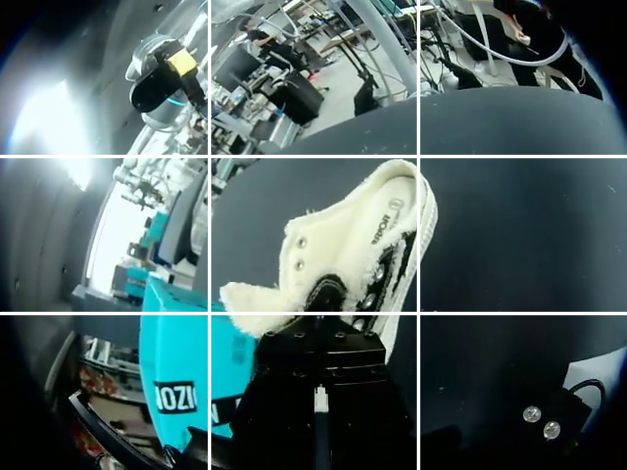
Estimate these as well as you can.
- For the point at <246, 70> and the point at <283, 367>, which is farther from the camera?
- the point at <246, 70>
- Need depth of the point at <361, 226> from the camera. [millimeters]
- 195 mm
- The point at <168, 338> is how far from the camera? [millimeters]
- 187 mm
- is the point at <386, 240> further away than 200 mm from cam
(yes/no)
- no
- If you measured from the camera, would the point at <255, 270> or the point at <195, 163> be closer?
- the point at <255, 270>
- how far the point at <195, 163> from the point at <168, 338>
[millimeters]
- 4120 mm
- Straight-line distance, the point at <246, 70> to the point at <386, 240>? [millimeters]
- 2384 mm
